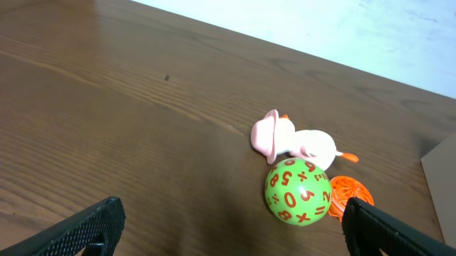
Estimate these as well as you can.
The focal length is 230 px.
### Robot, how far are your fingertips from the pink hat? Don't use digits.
One hundred ninety-four millimetres.

